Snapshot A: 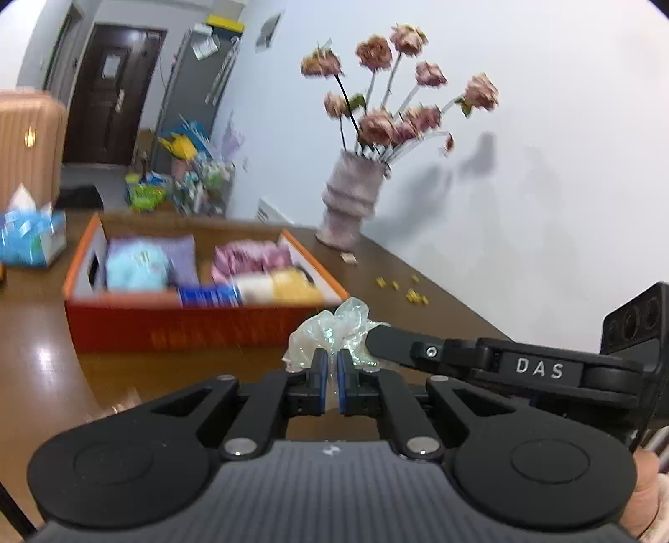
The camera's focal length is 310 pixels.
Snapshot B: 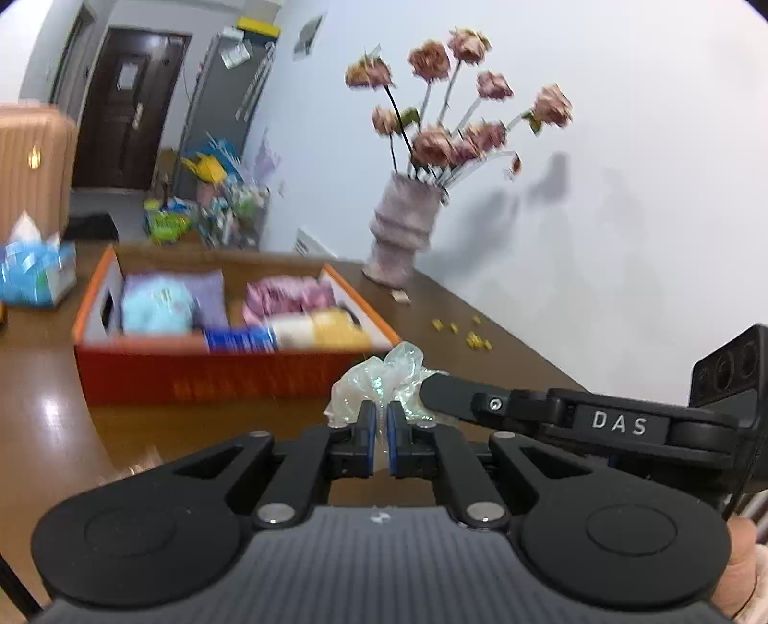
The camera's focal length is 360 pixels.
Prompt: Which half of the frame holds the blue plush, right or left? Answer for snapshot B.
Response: Left.

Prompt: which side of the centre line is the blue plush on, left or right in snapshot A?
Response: Left.

